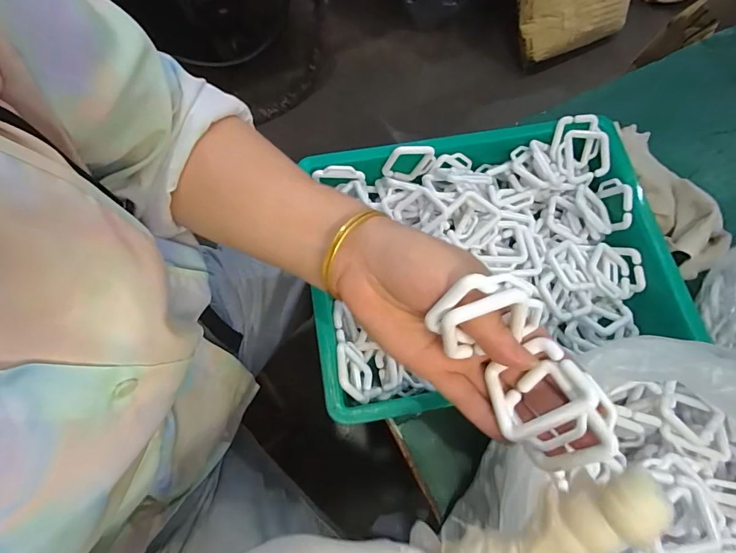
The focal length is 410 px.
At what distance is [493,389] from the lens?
0.236m

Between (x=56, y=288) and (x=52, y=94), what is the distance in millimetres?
92

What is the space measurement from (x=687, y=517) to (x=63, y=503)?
0.394 meters

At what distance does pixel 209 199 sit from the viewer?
28.1 cm

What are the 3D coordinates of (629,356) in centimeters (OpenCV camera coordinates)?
(18.4, 5.6, 28.8)

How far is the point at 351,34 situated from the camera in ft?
5.774

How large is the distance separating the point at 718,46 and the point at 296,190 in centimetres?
70.7

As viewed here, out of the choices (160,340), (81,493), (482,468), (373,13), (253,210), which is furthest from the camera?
(373,13)

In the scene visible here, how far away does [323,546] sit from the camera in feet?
0.691

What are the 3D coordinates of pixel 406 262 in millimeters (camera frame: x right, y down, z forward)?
(21, -8, 223)

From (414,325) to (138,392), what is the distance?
0.513 feet

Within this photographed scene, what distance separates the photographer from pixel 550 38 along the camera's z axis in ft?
5.056

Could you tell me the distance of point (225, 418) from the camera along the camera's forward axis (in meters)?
0.417

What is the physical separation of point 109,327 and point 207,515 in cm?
28.4

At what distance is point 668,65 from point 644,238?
0.364 meters

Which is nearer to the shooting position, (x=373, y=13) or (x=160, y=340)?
(x=160, y=340)

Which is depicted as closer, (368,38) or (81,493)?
(81,493)

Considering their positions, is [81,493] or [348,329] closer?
[81,493]

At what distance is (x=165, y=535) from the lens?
0.390 metres

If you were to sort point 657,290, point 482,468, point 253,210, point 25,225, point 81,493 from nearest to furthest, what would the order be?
point 25,225 → point 81,493 → point 253,210 → point 482,468 → point 657,290

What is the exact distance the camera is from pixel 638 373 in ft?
0.933

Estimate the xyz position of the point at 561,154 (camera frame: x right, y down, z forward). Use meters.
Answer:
(0.208, -0.131, 0.441)

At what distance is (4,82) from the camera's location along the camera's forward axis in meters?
0.174
